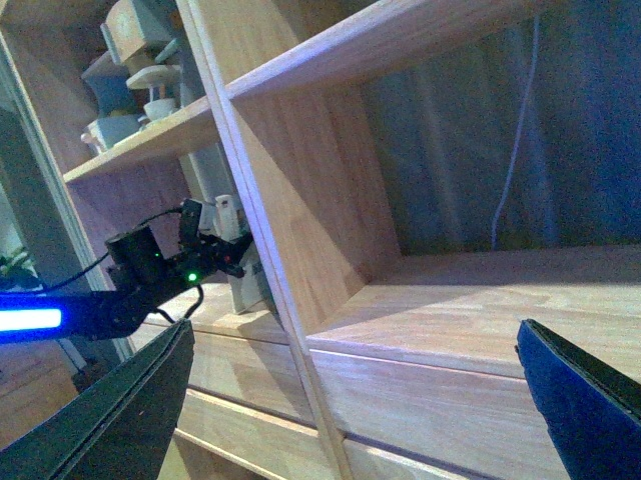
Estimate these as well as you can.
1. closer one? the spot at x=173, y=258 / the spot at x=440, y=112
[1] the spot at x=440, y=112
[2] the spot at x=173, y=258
[2] the spot at x=173, y=258
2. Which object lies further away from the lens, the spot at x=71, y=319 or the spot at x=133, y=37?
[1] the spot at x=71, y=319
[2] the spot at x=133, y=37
[2] the spot at x=133, y=37
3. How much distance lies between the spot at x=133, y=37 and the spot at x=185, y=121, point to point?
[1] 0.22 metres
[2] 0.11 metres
[1] 0.22 metres
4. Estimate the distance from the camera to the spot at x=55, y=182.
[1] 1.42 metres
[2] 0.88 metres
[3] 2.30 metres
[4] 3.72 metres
[2] 0.88 metres
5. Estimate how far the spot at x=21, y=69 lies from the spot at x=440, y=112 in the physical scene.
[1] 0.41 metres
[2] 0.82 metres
[2] 0.82 metres
